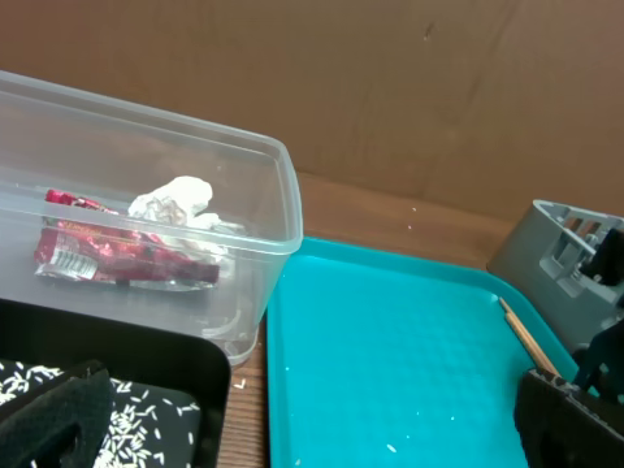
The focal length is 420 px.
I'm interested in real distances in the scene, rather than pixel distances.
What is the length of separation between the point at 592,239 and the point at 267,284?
1.641 ft

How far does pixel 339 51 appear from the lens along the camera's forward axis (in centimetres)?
54.4

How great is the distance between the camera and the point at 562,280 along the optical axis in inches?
17.73

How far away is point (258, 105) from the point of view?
1.874 ft

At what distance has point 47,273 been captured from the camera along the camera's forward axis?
24.0cm

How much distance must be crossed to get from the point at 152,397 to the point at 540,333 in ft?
1.247

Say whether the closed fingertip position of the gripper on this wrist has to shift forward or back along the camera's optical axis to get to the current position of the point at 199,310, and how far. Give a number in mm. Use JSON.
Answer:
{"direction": "forward", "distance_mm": 174}

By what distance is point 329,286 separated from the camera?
0.411m

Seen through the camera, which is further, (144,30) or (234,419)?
(144,30)

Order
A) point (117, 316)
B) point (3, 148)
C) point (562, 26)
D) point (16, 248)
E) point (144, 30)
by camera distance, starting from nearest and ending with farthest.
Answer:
point (16, 248), point (117, 316), point (3, 148), point (144, 30), point (562, 26)

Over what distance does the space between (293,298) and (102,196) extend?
209mm

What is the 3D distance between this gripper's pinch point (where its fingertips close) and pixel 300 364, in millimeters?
234

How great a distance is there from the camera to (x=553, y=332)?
0.447 metres

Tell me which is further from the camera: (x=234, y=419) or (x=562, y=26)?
(x=562, y=26)

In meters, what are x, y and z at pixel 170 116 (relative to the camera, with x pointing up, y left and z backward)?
(0.105, 0.126, -0.379)

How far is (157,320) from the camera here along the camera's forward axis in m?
0.268

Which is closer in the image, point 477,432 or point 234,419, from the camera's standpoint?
point 234,419

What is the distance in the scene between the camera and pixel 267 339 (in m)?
0.318

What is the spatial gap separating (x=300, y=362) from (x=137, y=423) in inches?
4.80

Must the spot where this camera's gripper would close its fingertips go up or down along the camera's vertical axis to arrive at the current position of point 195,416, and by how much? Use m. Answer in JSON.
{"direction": "down", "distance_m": 0.077}

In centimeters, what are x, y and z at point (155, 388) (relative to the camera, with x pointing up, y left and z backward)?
(-9.6, 9.8, -26.4)

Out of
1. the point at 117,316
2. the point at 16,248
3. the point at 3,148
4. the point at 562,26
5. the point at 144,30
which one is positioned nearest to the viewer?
the point at 16,248

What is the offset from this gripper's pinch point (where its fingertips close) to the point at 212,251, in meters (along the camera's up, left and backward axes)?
(0.024, 0.057, -0.148)

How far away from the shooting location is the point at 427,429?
11.89 inches

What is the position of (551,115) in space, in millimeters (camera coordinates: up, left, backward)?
(177, -357, -620)

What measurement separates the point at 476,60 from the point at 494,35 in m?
0.036

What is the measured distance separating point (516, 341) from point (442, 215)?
0.268 m
